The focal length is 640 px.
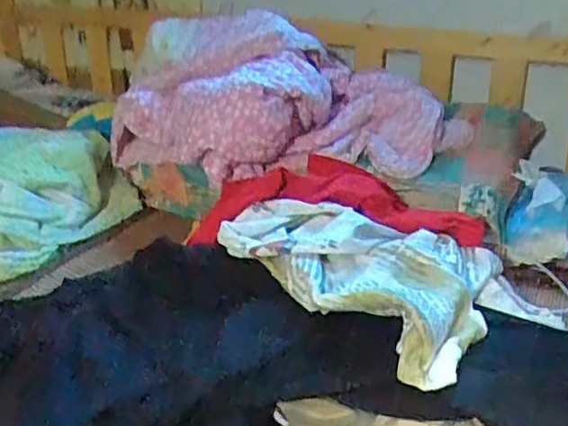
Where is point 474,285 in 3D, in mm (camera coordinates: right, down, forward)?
(194, 73, 646)

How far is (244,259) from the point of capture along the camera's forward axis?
2.271 ft

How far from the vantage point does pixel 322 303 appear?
0.592 m

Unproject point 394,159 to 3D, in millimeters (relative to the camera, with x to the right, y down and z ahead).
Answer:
(155, -74, 888)

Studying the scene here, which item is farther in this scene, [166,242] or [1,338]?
[166,242]

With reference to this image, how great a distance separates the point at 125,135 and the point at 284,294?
51.0 cm

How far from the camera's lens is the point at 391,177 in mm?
903

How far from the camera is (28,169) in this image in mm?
933

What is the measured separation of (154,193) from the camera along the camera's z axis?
1.055 meters

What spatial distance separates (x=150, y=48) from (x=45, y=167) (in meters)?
0.279

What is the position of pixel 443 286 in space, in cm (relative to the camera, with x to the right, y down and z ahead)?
(14.6, 6.8, 58.4)

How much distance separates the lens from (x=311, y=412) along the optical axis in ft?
1.759

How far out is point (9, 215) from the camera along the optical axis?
2.858ft

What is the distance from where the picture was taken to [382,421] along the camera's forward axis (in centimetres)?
49.3

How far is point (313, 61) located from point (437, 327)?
0.563 metres

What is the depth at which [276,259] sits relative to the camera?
2.184ft

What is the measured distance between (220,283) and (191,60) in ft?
1.570

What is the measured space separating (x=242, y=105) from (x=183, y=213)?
0.241 meters

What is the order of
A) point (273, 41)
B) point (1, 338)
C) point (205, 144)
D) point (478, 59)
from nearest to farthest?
1. point (1, 338)
2. point (205, 144)
3. point (273, 41)
4. point (478, 59)

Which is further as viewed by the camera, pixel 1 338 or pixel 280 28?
pixel 280 28

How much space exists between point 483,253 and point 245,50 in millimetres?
520

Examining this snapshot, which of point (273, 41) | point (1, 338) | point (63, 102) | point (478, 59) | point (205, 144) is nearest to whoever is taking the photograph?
point (1, 338)

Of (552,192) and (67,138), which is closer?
(552,192)
